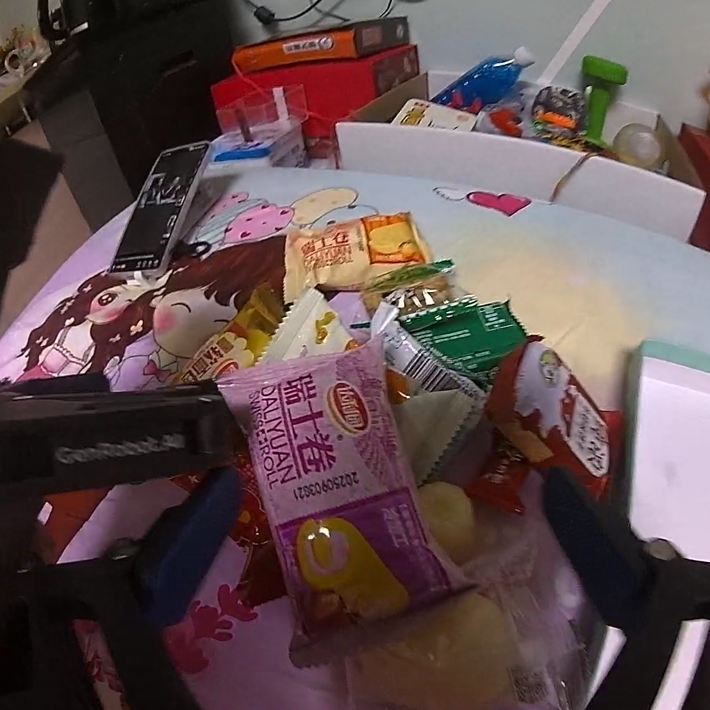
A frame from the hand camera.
I'd like the real length of the yellow snack packet at (340, 255), please. [centimeters]
9.4 cm
Say the depth of the yellow snack packet at (340, 255). [centimeters]
24.5 cm
